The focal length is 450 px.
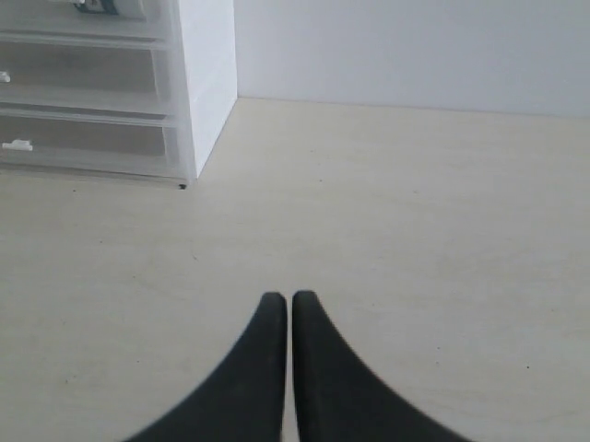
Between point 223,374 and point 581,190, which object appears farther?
point 581,190

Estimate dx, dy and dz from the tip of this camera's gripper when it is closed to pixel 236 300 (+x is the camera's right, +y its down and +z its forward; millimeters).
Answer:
(-45, 46, 238)

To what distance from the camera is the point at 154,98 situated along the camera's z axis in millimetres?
446

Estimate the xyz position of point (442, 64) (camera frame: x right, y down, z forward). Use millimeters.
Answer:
(206, -190, 632)

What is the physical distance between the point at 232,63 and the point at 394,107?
0.802 ft

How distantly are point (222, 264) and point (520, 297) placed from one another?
247 mm

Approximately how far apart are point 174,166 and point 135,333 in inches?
8.10

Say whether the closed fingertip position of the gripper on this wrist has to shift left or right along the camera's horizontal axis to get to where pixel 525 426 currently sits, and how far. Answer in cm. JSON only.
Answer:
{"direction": "right", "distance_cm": 14.4}

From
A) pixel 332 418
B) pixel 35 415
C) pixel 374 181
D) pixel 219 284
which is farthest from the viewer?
pixel 374 181

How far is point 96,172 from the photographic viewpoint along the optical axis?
49.8 centimetres

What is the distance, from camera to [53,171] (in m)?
0.50

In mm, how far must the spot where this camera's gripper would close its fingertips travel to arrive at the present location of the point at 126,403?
216

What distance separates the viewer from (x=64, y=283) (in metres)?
0.37

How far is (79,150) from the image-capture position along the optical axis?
19.15 inches

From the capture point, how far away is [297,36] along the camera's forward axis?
62.8 cm

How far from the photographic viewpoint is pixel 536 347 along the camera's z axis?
1.091 ft

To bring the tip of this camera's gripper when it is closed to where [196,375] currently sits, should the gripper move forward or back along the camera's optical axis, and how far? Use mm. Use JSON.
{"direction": "forward", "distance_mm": 183}

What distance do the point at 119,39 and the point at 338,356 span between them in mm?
399

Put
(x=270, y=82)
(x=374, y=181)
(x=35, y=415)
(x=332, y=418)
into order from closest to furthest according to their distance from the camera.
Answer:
(x=332, y=418) < (x=35, y=415) < (x=374, y=181) < (x=270, y=82)

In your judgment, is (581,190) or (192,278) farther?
(581,190)

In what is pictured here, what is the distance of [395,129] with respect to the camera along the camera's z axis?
0.62 m

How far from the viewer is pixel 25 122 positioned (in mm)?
468

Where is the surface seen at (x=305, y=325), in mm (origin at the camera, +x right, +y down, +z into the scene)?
(3, 26, 96)

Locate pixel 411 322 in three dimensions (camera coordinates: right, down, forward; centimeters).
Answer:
(9.0, 9.2, 34.7)

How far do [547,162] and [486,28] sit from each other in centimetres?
19.2

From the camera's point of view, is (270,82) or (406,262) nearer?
(406,262)

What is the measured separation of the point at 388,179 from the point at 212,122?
0.716 feet
